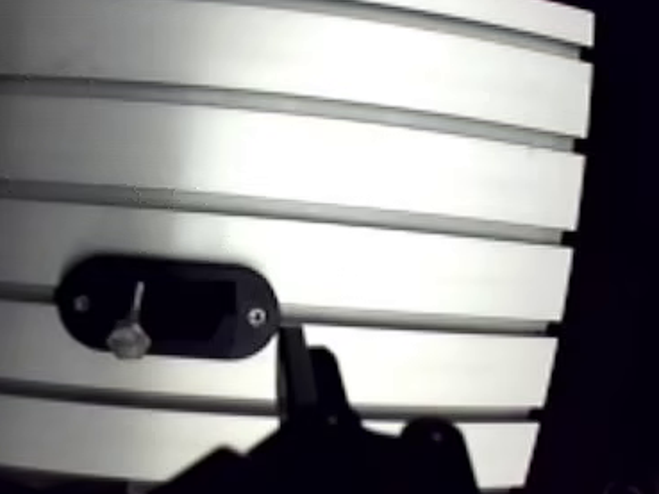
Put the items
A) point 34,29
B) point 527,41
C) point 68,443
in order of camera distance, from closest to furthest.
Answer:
point 34,29 < point 68,443 < point 527,41

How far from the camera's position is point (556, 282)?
1.170 ft

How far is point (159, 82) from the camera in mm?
302

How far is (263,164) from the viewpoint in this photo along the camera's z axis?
12.47 inches

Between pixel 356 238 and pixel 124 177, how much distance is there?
114 millimetres

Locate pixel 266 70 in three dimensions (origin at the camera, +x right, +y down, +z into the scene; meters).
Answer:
(-0.028, -0.082, 0.310)

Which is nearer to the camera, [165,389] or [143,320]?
[143,320]

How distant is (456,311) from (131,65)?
200mm

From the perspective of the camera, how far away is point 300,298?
328 millimetres

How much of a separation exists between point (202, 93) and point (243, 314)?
105 millimetres

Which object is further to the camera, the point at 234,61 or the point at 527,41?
the point at 527,41

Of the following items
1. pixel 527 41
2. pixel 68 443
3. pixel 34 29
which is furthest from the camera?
pixel 527 41

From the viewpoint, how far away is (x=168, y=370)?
0.322 meters

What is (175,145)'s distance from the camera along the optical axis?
307 mm

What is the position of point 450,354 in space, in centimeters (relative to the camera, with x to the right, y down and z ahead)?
(6.4, 5.5, 35.1)

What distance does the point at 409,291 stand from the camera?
341 millimetres

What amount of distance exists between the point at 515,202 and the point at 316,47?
0.127 metres

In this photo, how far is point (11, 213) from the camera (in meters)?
0.297

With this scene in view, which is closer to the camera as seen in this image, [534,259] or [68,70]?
[68,70]

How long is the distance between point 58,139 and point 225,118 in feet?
0.258

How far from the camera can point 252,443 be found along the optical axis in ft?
1.100

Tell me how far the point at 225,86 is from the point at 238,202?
2.19 inches

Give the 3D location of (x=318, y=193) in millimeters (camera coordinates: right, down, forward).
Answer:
(-5, -25, 324)
